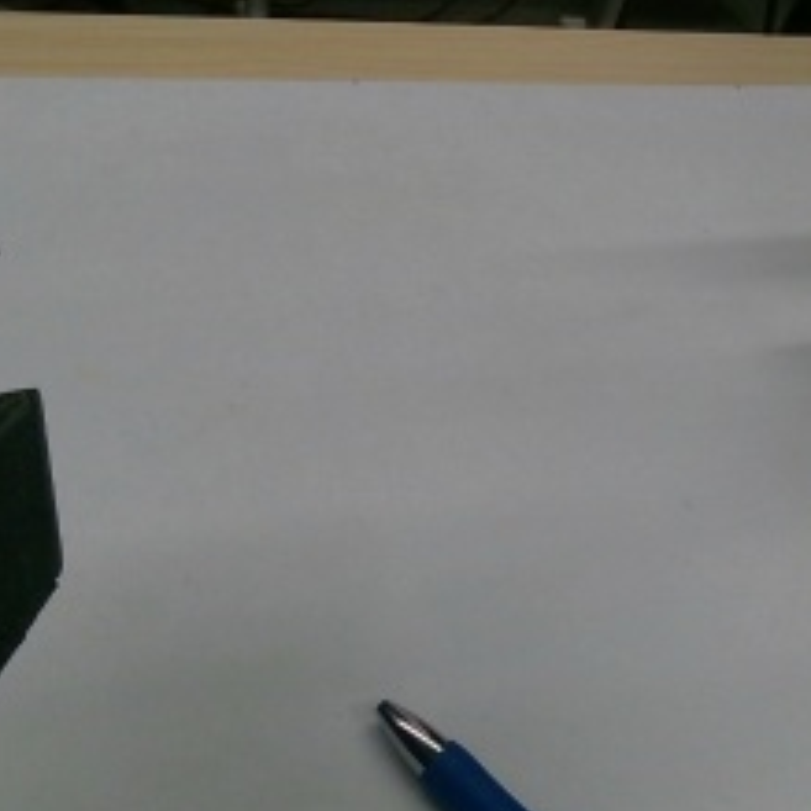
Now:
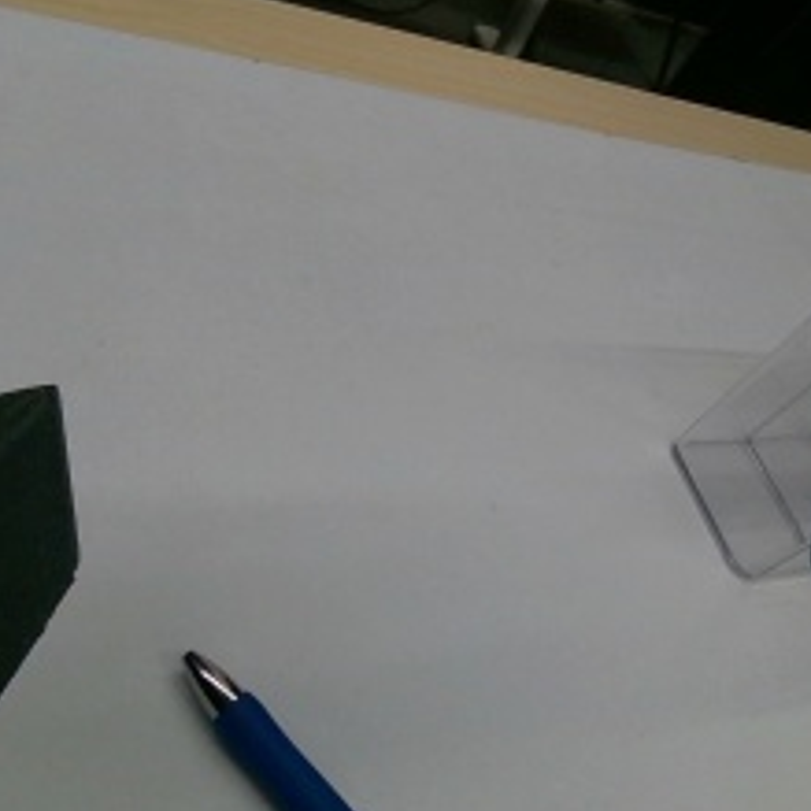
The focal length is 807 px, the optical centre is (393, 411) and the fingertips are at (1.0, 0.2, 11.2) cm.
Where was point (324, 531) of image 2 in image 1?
[503, 551]
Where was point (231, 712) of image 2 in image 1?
[438, 765]
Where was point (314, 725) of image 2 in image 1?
[529, 771]
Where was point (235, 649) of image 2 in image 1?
[429, 693]
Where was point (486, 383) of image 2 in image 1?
[653, 368]
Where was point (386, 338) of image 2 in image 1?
[536, 336]
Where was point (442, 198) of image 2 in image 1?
[568, 182]
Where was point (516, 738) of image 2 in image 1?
[762, 768]
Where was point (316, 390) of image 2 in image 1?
[470, 400]
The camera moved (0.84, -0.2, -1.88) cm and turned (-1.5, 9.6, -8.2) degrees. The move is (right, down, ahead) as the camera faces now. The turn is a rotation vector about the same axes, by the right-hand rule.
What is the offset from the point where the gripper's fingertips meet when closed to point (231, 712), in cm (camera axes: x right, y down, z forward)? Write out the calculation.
Match in image 1: (438, 765)
Lens distortion: small
Corrected for the turn = (438, 765) rotated by (1.5, -9.6, 8.2) degrees = (253, 737)
Disparity in y = 737 − 712 = 25 px
Pixels from centre = 737 − 411 = 326 px
Depth = (focal length × move down − pixels from centre × move ahead) ÷ disparity = (807 × (-0.2) − 326 × (-1.88)) ÷ 25 = (-161.4 − (-612.88)) ÷ 25 = 451.48 ÷ 25 = 18.1 cm
Right of the camera = (x − centre x) × depth ÷ focal length = (231 − 393) × 18.1 ÷ 807 = -3.6 cm
Down from the camera = (y − centre y) × depth ÷ focal length = (712 − 411) × 18.1 ÷ 807 = 6.8 cm
Offset = (right, down, depth) − fingertips = (-3.6, 6.8, 18.1) − (1.0, 0.2, 11.2) = (-4.6, 6.6, 6.9) cm
Would closing now pinch that exact spot? no
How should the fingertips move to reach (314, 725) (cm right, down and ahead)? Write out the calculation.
Match in image 1: (529, 771)
Lens distortion: small
Corrected for the turn = (529, 771) rotated by (1.5, -9.6, 8.2) degrees = (342, 749)
Disparity in x = 342 − 314 = 28 px
Pixels from centre = 342 − 393 = -51 px
Depth = (focal length × move right − pixels from centre × move ahead) ÷ disparity = (807 × 0.84 − (-51) × (-1.88)) ÷ 28 = (677.88 − 95.88) ÷ 28 = 582 ÷ 28 = 20.8 cm
Right of the camera = (x − centre x) × depth ÷ focal length = (314 − 393) × 20.8 ÷ 807 = -2.0 cm
Down from the camera = (y − centre y) × depth ÷ focal length = (725 − 411) × 20.8 ÷ 807 = 8.1 cm
Offset = (right, down, depth) − fingertips = (-2.0, 8.1, 20.8) − (1.0, 0.2, 11.2) = (-3.0, 7.9, 9.6) cm
Would closing now pinch that exact spot? no
